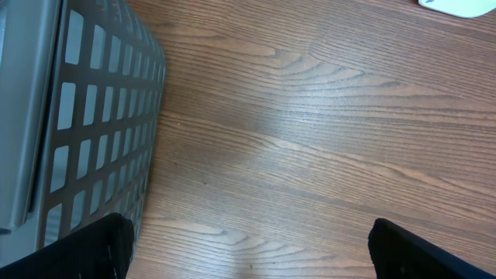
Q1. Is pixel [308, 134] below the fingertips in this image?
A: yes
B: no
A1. B

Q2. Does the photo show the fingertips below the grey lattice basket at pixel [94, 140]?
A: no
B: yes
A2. B

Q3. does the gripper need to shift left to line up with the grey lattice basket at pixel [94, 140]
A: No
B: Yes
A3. B

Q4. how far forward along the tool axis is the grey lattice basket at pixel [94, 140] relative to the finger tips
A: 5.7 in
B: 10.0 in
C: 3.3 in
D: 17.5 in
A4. C

